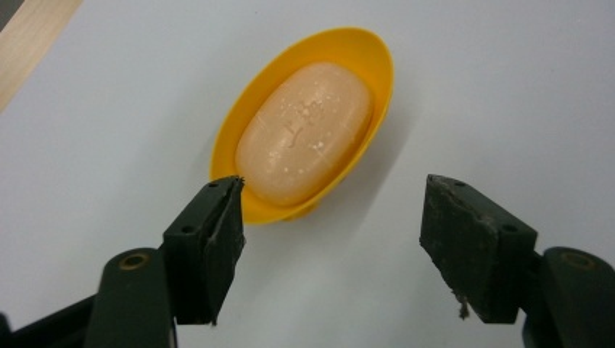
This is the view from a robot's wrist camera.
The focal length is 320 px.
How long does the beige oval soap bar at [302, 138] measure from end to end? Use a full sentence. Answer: Measured end to end, the beige oval soap bar at [302, 138] is approximately 9.3 centimetres.
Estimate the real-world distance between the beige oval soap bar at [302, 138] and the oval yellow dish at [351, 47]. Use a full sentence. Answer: The distance separating the beige oval soap bar at [302, 138] and the oval yellow dish at [351, 47] is roughly 6.7 centimetres.
